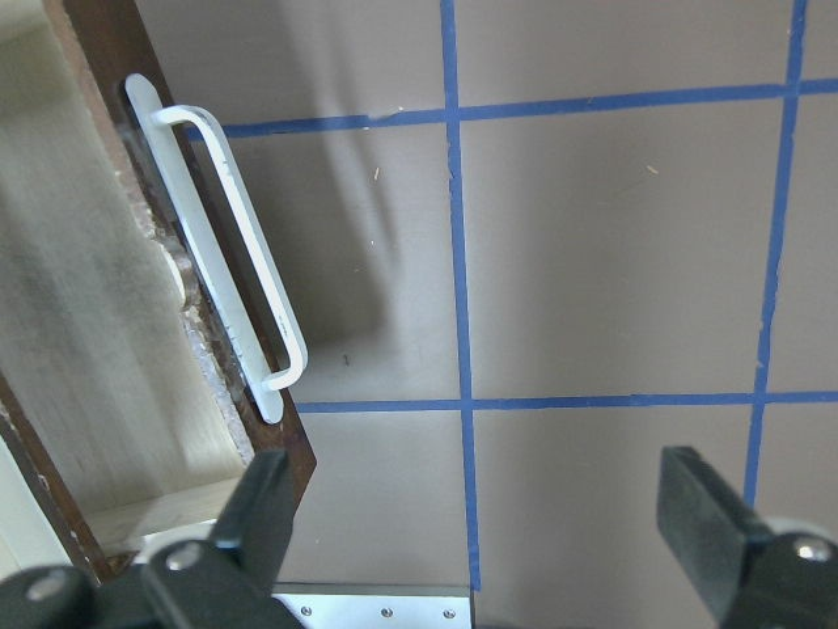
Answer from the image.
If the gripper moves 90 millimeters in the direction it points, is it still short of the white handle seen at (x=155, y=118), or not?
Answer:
yes
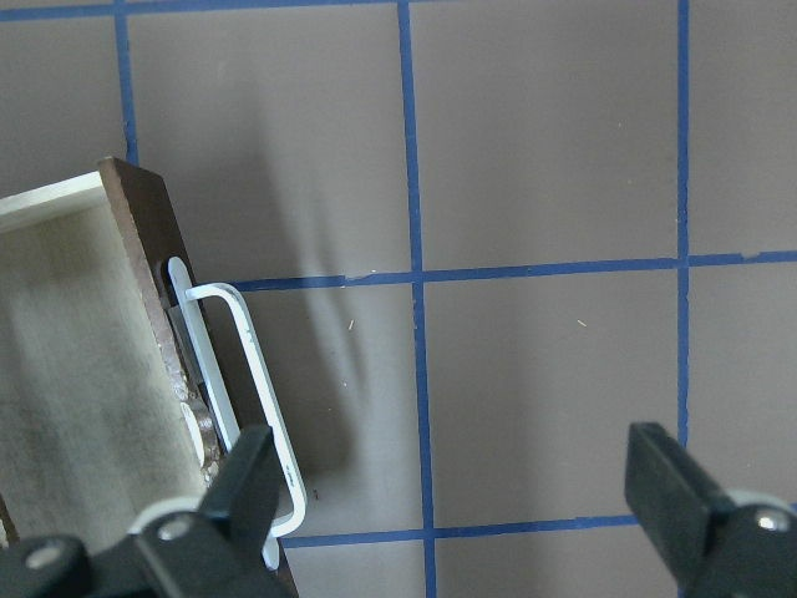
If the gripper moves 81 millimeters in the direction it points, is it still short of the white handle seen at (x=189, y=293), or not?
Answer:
yes
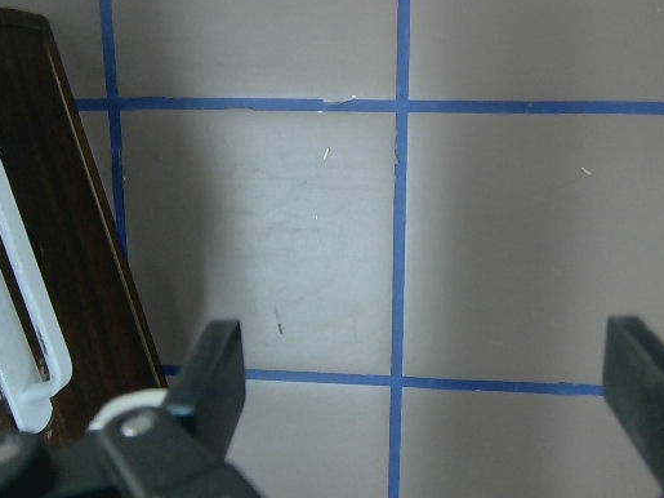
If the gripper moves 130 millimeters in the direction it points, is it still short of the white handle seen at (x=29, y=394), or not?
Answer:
yes
